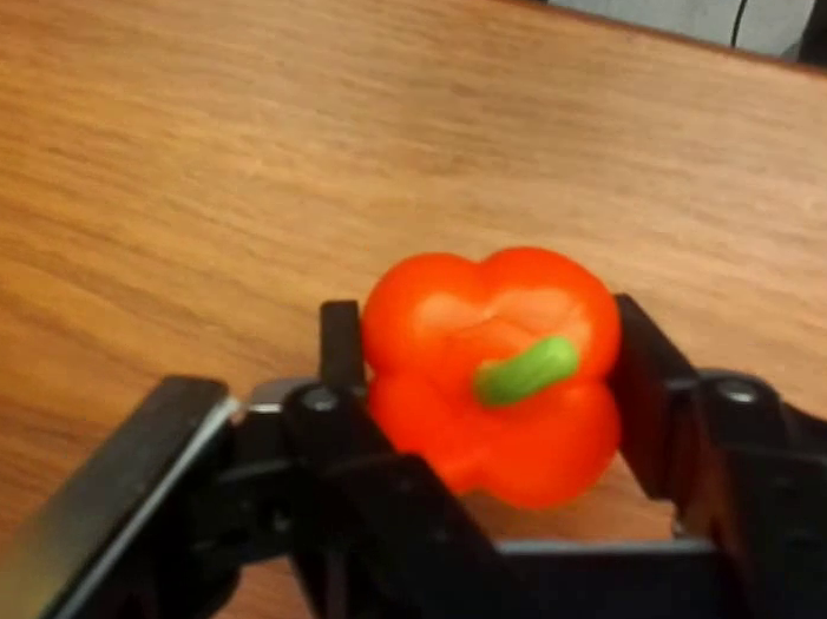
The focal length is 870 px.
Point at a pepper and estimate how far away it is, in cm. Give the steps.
Position in the image: (491, 333)
Opposite edges: (491, 255), (491, 493)
Span in the image = 493 − 255 = 238 px
Actual span ≈ 4.3 cm
Depth = focal length × actual span ÷ span in the image = 870 × 4.3 ÷ 238 = 15.7 cm
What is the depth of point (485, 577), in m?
0.082
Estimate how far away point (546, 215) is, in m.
0.227
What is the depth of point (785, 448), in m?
0.107
